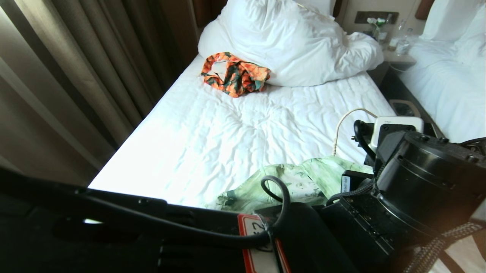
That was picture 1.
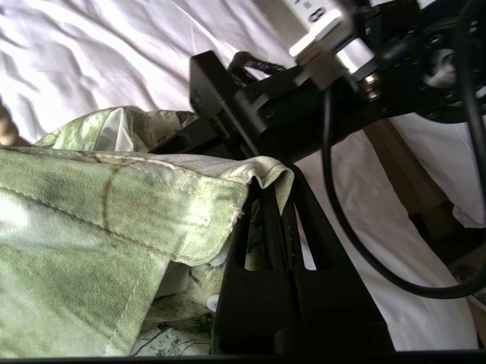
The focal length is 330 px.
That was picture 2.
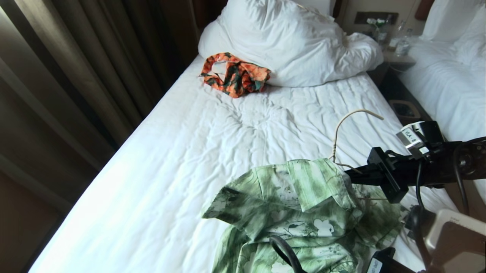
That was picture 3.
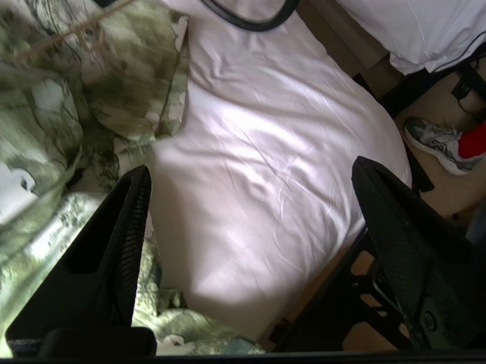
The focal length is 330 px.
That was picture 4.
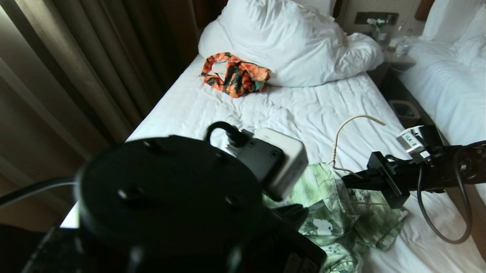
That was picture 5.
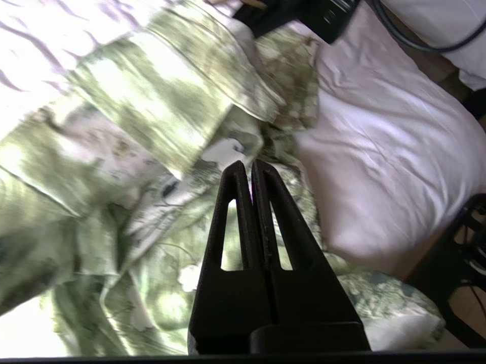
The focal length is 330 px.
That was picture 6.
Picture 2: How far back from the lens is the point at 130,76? 424 millimetres
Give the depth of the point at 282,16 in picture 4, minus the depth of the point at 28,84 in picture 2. 60 millimetres
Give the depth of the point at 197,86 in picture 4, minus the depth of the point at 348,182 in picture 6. -87 millimetres
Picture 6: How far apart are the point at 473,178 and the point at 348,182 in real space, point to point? 218 millimetres
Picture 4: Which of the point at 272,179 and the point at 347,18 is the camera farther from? the point at 347,18
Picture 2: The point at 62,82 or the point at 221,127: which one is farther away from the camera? the point at 62,82
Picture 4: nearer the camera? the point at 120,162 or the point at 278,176 the point at 120,162
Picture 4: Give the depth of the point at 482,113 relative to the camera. 1365 millimetres
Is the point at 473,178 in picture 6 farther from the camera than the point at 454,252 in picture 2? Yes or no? no
